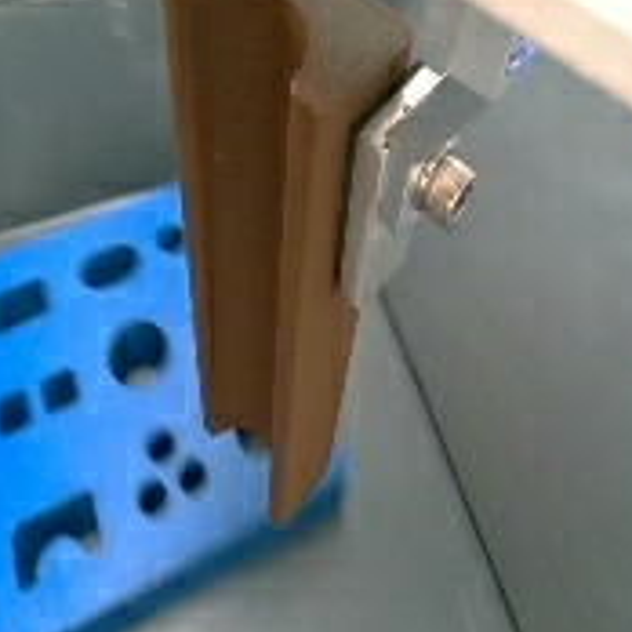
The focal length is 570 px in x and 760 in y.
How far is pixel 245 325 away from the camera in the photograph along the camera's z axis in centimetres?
18.2

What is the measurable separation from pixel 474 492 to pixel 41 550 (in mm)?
296

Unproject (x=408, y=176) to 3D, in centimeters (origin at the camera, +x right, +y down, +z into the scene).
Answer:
(1.8, -2.0, 11.0)

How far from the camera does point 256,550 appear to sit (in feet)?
1.25

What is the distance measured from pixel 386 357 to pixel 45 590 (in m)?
0.28

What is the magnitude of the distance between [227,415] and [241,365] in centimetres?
2.4

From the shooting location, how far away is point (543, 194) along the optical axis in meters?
0.41

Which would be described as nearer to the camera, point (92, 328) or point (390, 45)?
point (390, 45)

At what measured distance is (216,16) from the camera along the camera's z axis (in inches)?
4.85

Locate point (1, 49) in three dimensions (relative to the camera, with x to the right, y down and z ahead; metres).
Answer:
(-0.250, -0.160, 0.424)

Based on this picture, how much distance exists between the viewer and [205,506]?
0.35 meters

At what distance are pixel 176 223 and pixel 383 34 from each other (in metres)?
0.36

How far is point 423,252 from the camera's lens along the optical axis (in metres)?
0.47

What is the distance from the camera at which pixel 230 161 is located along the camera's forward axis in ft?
0.48

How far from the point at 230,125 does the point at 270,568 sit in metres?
0.30

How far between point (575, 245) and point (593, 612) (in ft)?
0.57

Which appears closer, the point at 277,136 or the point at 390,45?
the point at 390,45

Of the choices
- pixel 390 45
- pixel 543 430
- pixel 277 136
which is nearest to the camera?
pixel 390 45

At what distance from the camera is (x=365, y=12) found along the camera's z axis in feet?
0.38

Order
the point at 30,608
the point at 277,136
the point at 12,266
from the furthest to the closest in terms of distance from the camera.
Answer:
the point at 12,266, the point at 30,608, the point at 277,136

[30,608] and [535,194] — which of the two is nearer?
[30,608]

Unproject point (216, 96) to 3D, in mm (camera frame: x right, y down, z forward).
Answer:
(-24, -40, 135)

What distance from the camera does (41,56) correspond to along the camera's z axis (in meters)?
0.44
